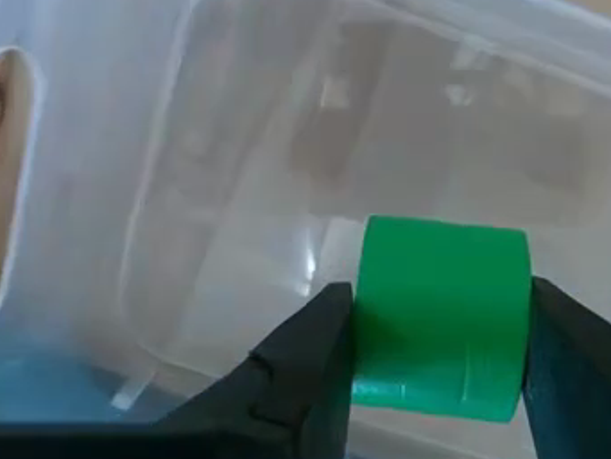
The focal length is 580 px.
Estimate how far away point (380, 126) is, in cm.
15.9
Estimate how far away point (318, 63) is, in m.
0.15
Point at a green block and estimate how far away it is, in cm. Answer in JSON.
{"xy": [443, 271], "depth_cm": 10.0}
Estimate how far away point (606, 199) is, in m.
0.16
